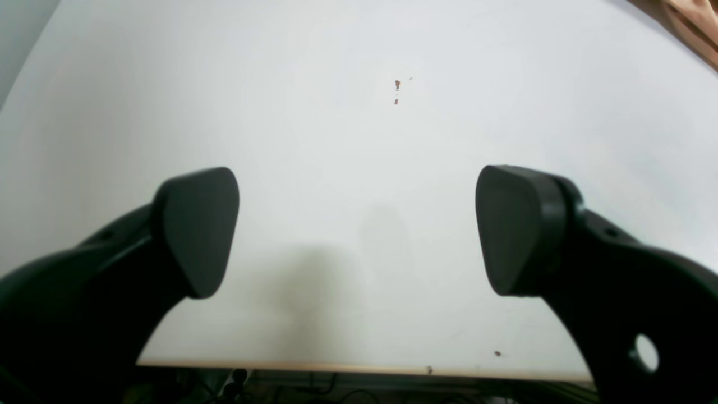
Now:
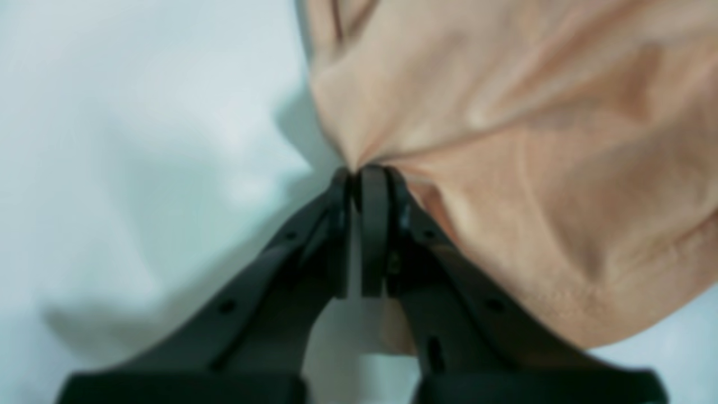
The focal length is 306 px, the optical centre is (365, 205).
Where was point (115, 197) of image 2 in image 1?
[367, 34]
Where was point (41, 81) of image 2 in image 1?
out of view
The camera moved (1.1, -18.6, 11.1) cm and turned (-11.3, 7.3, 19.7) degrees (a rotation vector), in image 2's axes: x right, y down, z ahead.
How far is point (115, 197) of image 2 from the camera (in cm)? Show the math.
Same point in image 1: (367, 34)
Lens distortion: small
Corrected for the turn = (367, 34) rotated by (11.3, -7.3, -19.7) degrees = (247, -41)
Disparity in y = -41 - 197 = -238 px
Pixels from centre = -41 - 205 = -246 px
Depth = (focal length · move down - pixels from centre · move ahead) / disparity = (306 · (-18.6) - (-246) · 11.1) / (-238) = (-5691.6 - (-2730.6)) / (-238) = -2961 / (-238) = 12.4 cm
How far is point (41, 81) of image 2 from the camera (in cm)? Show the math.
Same point in image 1: out of view, so can't triangulate
Estimated depth ≈ 13.4 cm
